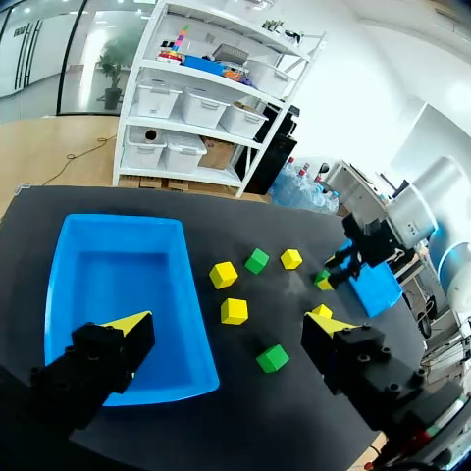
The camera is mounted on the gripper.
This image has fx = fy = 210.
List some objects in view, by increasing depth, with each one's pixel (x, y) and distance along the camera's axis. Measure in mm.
- green cube: [271, 360], 245 mm
- blue plastic tray: [105, 268], 265 mm
- yellow cube: [234, 311], 279 mm
- yellow cube: [223, 275], 314 mm
- yellow cube: [322, 310], 341 mm
- green cube: [258, 259], 368 mm
- yellow cube: [290, 259], 412 mm
- blue plastic tray: [377, 287], 412 mm
- white storage shelf: [205, 75], 981 mm
- clear plastic bin: [157, 98], 1036 mm
- clear plastic bin: [267, 78], 1091 mm
- clear plastic bin: [200, 107], 1159 mm
- white storage shelf: [175, 122], 1179 mm
- clear plastic bin: [139, 152], 1265 mm
- clear plastic bin: [237, 121], 1320 mm
- clear plastic bin: [183, 152], 1389 mm
- black computer tower: [281, 147], 1695 mm
- white storage shelf: [227, 177], 1755 mm
- plastic water bottle: [288, 170], 1896 mm

